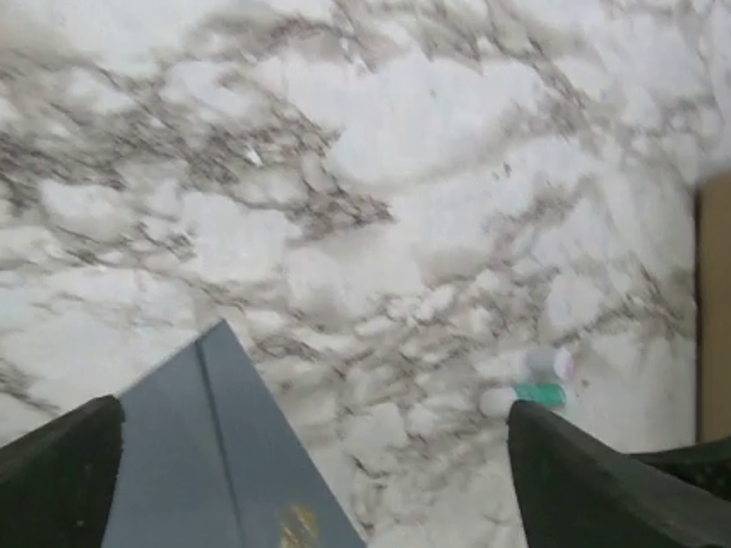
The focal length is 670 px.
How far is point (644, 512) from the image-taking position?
8.4 centimetres

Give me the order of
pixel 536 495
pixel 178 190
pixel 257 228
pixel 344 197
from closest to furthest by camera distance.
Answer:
pixel 536 495, pixel 178 190, pixel 257 228, pixel 344 197

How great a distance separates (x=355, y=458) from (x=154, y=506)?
112 millimetres

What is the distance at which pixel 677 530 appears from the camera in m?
0.077

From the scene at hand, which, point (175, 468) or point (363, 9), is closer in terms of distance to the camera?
point (175, 468)

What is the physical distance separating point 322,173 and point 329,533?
18.7 centimetres

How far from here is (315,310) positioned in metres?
0.344

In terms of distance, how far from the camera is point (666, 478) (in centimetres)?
9.6

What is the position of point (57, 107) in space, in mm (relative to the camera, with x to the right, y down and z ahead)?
(-124, -67, 271)

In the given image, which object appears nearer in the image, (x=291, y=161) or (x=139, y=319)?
(x=139, y=319)

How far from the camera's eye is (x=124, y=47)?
0.951 feet

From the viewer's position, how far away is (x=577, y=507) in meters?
0.104

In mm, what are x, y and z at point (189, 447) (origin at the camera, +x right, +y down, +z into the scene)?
(-80, 79, 295)

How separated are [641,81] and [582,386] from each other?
0.250 meters

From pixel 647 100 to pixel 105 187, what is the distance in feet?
1.462

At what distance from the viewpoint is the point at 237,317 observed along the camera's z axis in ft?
1.036

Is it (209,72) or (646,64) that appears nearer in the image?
(209,72)

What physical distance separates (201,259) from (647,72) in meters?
0.421

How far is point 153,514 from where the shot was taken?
283mm

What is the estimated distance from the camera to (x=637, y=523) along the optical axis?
8.3cm

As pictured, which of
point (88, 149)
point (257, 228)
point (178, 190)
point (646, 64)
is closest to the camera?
point (88, 149)

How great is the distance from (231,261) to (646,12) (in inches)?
16.87

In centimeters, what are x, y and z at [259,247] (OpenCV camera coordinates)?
(-5.2, -1.2, 32.5)
